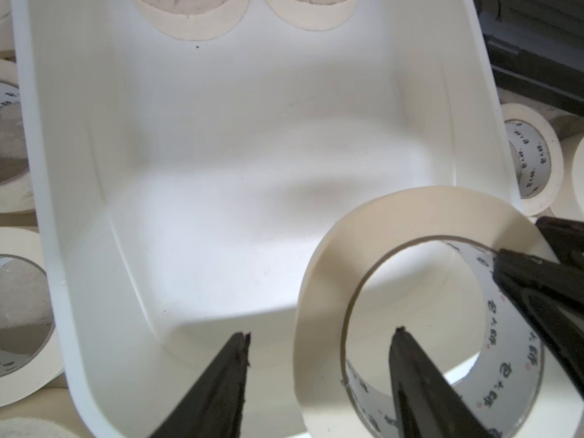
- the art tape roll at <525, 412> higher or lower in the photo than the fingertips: lower
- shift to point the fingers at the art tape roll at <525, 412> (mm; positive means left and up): [-74, -28]
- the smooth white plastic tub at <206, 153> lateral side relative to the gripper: left
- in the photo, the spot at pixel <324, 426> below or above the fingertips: below
